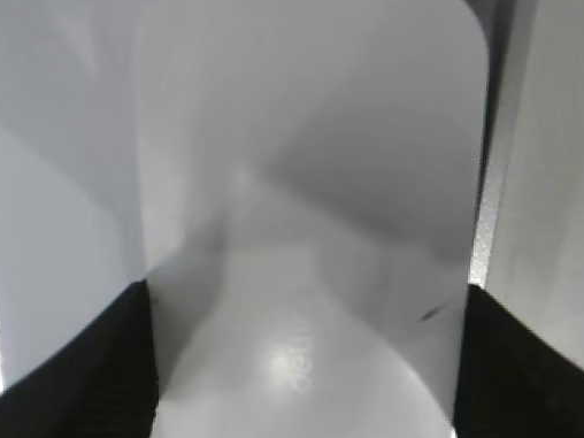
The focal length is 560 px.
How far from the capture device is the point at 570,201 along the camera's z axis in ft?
0.482

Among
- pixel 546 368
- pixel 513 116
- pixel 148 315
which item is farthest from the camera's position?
pixel 513 116

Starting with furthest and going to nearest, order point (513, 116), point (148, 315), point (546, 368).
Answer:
point (513, 116), point (148, 315), point (546, 368)

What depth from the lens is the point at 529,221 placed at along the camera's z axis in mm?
150

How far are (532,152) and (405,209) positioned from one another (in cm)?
6.2

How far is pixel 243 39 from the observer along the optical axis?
3.64 inches

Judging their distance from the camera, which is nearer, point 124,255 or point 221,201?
point 221,201

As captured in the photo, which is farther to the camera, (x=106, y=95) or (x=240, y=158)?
(x=106, y=95)

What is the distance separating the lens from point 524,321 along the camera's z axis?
0.163m

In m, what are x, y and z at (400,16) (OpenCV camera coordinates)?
(0.018, -0.033, 0.090)

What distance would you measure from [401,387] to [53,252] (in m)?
0.106

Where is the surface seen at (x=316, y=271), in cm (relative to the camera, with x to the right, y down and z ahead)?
(0.5, 1.0, 10.3)

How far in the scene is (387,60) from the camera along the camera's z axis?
9.2cm

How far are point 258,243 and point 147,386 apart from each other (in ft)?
0.114

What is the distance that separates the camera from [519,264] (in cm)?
15.6

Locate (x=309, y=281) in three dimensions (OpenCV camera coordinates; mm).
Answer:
(3, 11, 103)

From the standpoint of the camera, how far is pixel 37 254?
6.45 inches

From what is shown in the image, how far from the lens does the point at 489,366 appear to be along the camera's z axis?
0.311ft

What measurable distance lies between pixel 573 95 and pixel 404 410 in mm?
86

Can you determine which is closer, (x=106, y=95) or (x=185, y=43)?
(x=185, y=43)

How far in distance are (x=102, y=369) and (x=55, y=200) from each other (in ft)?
0.274

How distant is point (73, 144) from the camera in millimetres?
149
